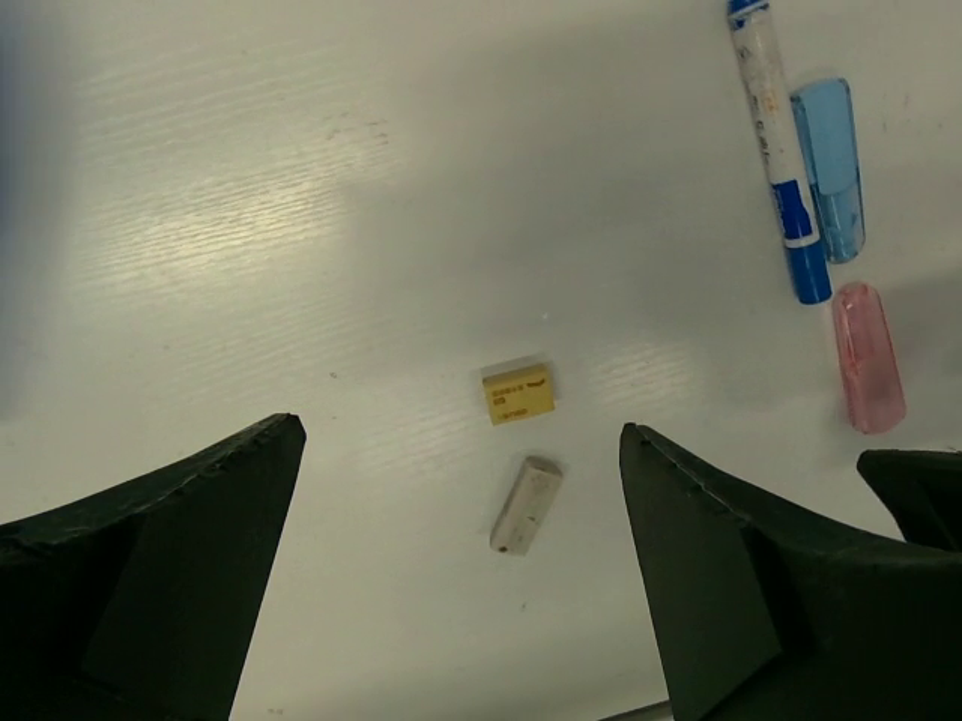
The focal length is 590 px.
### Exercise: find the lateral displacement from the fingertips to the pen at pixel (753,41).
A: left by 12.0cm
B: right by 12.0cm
B

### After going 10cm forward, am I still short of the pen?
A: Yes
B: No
A

